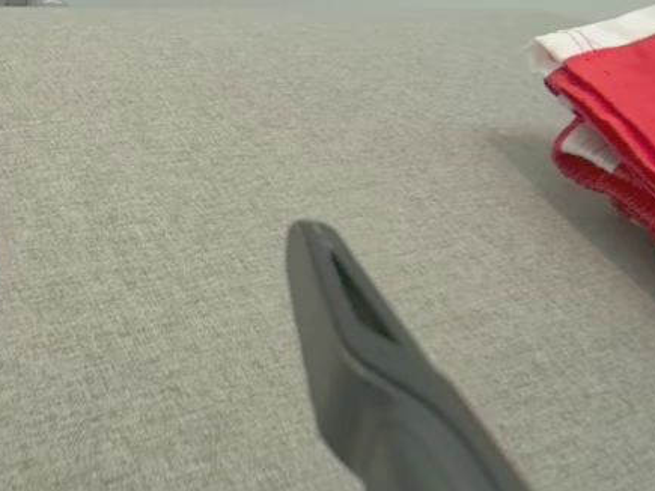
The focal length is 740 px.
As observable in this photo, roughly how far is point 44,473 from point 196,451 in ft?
0.12

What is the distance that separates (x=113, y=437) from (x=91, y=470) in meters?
0.01

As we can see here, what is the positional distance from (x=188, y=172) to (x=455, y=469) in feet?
0.61

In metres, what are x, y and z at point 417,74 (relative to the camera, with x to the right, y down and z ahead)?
(0.044, -0.087, 0.393)

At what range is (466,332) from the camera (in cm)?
23.6

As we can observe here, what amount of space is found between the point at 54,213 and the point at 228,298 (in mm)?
57

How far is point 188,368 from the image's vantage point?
0.18m

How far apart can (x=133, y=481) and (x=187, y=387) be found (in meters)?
0.03

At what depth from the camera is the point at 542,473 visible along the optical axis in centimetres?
20.6

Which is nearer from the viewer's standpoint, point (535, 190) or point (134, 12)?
point (535, 190)

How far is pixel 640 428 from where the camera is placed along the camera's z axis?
0.769 feet

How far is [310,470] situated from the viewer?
176mm

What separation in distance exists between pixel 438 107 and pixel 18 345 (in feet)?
0.80

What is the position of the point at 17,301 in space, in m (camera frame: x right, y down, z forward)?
(-0.078, 0.015, 0.177)

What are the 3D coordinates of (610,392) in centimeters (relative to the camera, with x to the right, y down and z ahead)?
(7.8, 4.1, 24.2)

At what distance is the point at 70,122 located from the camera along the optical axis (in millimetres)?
248

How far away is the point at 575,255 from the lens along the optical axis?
0.963ft

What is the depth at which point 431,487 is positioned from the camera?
7.4 cm

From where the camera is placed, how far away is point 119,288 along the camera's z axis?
194 mm
